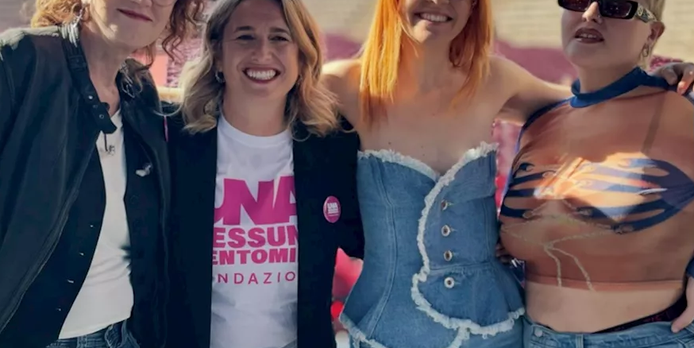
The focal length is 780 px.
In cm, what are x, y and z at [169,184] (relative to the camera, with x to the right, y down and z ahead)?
(-42, 2, 186)

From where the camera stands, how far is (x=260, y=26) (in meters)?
1.86

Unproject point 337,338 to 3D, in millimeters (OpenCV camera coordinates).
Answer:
(-32, 534, 2562)

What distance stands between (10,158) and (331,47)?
15.1 m

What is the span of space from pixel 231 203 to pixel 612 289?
0.89 metres

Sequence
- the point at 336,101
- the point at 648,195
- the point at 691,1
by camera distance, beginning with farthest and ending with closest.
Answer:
1. the point at 691,1
2. the point at 336,101
3. the point at 648,195

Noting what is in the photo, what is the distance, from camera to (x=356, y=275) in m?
3.34

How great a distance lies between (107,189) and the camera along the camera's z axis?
5.69 ft

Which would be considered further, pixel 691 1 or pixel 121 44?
pixel 691 1

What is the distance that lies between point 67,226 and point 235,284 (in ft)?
1.33

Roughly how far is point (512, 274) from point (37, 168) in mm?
1112

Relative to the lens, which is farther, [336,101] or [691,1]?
[691,1]

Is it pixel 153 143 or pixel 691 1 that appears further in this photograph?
pixel 691 1

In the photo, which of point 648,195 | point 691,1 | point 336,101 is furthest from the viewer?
point 691,1

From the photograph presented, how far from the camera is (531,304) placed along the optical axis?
1845mm

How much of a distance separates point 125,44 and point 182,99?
0.29m

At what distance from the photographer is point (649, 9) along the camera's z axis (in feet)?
5.80

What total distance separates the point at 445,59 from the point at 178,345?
3.16 feet

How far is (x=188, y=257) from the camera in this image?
1.84 metres

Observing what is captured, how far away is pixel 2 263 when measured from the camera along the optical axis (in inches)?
61.6

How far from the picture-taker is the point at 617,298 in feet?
5.64

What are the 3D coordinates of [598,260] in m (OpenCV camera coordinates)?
(0.56, 0.19, 1.72)

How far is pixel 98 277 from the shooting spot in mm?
1726
